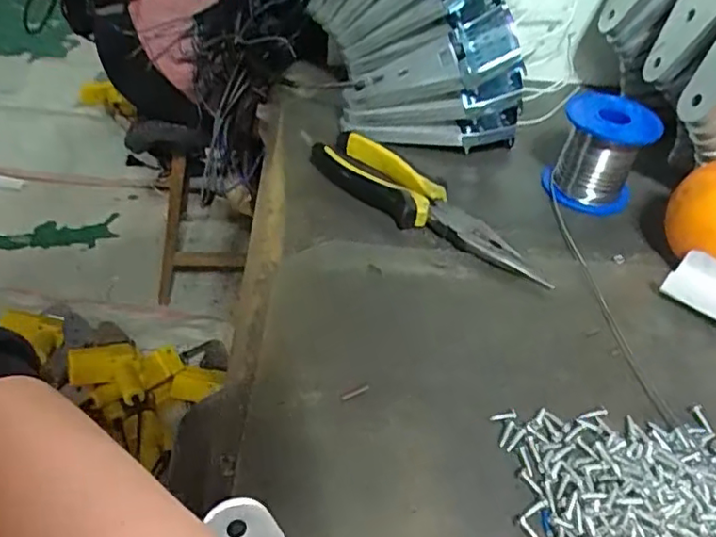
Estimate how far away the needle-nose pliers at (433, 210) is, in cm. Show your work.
Edges: (332, 146), (549, 289)
Physical span parallel to the image plane ≈ 17.9 cm
Span in the image = √((549 − 332)² + (289 − 146)²) = 260 px
Focal length ≈ 600 px
Depth = focal length × physical span / span in the image = 600 × 17.9 / 260 = 41.3 cm
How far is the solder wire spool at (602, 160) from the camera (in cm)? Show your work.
Edges: (623, 96), (578, 211)
Physical span parallel to the image plane ≈ 9.1 cm
Span in the image = √((623 − 578)² + (211 − 96)²) = 123 px
Depth = focal length × physical span / span in the image = 600 × 9.1 / 123 = 44.4 cm
